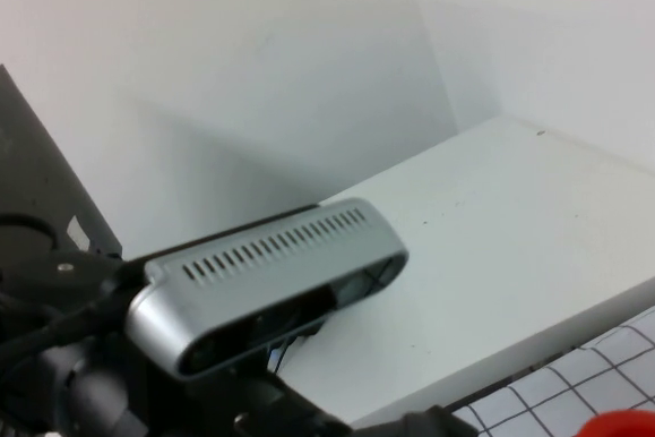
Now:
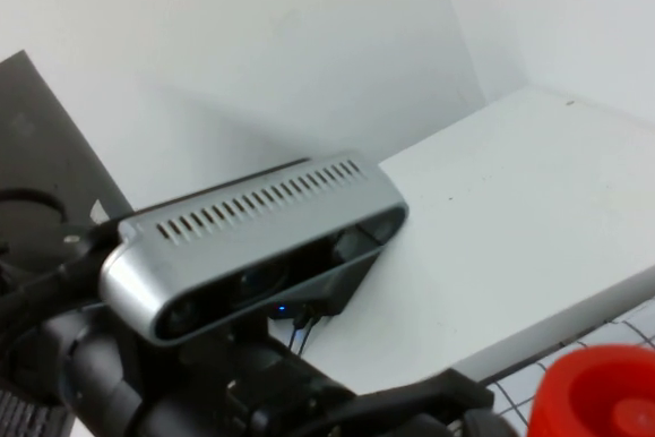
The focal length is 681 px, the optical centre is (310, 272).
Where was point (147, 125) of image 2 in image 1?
[125, 142]
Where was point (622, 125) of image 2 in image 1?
[591, 156]
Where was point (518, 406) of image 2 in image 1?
[490, 429]
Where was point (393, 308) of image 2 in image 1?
[368, 330]
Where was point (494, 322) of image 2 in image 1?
[468, 345]
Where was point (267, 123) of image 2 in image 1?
[245, 144]
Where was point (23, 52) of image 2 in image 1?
[2, 66]
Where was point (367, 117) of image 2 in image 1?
[343, 140]
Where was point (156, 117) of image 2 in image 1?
[134, 134]
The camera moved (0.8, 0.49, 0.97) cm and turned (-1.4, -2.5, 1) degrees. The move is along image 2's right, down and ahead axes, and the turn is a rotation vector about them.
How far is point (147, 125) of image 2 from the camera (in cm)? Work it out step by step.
Match in image 1: (125, 142)
Lens distortion: small
Without the rotation = (125, 142) rotated by (1.4, 2.5, -1) degrees = (153, 129)
Parallax in x = 153 - 147 = 6 px, too small to triangulate
Depth by eye ≈ 120.4 cm
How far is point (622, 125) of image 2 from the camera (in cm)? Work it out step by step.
Match in image 1: (591, 156)
Lens distortion: small
Without the rotation = (591, 156) rotated by (1.4, 2.5, -1) degrees = (626, 131)
Parallax in y = 131 - 125 = 6 px, too small to triangulate
Depth by eye ≈ 84.9 cm
